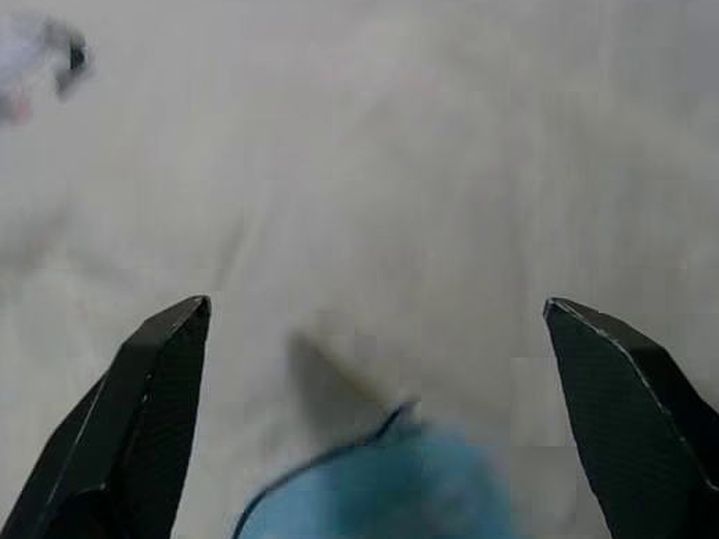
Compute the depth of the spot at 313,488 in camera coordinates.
0.126 m.

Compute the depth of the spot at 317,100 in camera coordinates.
0.158 m.

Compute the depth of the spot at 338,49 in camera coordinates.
0.166 m.

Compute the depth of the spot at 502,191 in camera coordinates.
0.141 m.

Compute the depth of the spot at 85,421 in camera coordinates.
0.071 m.

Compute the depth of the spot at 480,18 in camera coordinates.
0.159 m.

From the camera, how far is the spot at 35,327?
0.161 m.

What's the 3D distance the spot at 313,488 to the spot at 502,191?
0.083 m.

